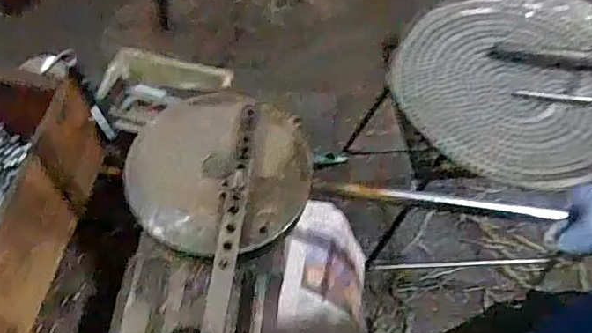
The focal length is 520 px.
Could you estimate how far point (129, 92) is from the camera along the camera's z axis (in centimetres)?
73.2

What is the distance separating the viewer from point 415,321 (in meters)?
1.34

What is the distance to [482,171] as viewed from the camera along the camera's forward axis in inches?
31.21

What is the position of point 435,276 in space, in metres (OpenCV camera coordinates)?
(0.350, 0.281, 1.388)

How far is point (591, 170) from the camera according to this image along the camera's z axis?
0.79m

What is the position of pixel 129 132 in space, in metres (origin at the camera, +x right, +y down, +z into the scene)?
(-0.224, -0.046, 0.678)

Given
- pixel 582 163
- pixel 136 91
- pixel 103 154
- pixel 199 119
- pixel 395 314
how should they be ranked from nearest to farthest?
pixel 199 119, pixel 103 154, pixel 136 91, pixel 582 163, pixel 395 314

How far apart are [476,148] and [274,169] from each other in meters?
0.40

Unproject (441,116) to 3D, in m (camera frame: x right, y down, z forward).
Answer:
(0.221, -0.077, 0.842)

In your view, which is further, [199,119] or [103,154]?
[103,154]

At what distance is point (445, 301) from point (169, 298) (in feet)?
3.38

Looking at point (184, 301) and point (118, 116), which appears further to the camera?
point (118, 116)

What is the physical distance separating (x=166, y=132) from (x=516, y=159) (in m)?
0.53

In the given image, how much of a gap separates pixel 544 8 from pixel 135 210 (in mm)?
807

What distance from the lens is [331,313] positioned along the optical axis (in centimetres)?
61.0

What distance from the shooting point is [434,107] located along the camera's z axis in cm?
85.2

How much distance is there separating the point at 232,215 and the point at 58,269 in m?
0.24

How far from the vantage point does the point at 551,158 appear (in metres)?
0.81

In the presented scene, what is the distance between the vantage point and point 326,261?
63.7cm

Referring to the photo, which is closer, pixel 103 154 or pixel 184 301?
pixel 184 301

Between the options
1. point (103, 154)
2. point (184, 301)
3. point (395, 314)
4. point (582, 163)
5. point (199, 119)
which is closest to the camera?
point (184, 301)

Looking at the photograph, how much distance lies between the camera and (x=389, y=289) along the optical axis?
1.38m

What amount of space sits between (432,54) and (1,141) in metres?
0.68
